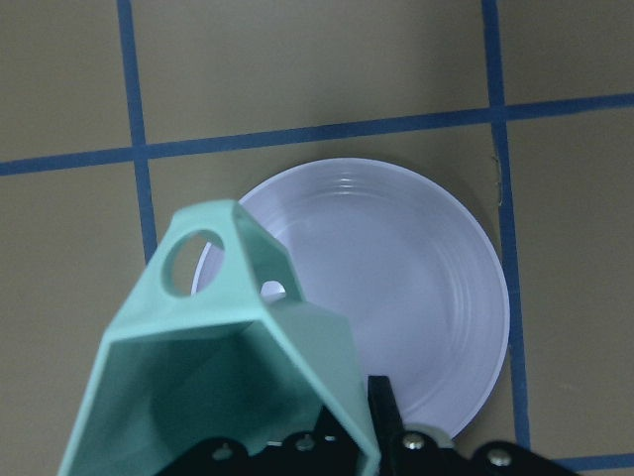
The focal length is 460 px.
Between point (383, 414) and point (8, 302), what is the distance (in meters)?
0.307

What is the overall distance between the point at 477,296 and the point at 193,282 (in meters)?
0.187

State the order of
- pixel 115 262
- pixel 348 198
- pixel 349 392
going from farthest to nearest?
1. pixel 115 262
2. pixel 348 198
3. pixel 349 392

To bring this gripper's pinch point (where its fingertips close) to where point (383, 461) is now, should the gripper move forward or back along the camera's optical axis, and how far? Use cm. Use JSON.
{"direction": "back", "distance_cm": 4.4}

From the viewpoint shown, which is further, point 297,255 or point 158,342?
point 297,255

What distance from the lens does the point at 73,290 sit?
1.049ft

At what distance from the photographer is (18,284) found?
0.322 m

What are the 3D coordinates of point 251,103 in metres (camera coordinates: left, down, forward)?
(0.045, -0.090, 0.303)

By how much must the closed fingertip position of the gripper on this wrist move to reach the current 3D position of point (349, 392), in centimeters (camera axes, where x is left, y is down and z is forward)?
(0.4, -1.3, -2.6)

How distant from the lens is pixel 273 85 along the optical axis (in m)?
0.301

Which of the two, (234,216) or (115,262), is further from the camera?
(115,262)

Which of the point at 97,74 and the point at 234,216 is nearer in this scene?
the point at 234,216

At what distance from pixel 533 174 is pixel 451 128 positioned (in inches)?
2.38

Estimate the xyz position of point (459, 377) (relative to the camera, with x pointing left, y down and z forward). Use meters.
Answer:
(-0.090, 0.088, 0.295)

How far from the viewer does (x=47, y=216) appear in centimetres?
31.6

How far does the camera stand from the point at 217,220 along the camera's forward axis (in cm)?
14.2

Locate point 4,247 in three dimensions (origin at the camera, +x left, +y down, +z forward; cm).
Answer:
(22.0, 0.5, 32.0)

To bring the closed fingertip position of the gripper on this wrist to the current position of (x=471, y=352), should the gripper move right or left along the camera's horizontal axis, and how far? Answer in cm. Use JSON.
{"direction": "right", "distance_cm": 8.4}

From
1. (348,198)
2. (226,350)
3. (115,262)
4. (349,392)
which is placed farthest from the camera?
(115,262)

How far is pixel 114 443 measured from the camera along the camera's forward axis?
0.457ft

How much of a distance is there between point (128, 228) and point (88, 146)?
0.202 ft

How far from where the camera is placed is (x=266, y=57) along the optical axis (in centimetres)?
30.0

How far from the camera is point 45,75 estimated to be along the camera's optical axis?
0.309 metres

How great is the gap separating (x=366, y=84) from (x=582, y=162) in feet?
0.484

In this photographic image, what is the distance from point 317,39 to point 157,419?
24.3cm

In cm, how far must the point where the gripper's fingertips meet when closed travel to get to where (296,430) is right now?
5.6

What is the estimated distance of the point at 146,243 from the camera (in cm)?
31.4
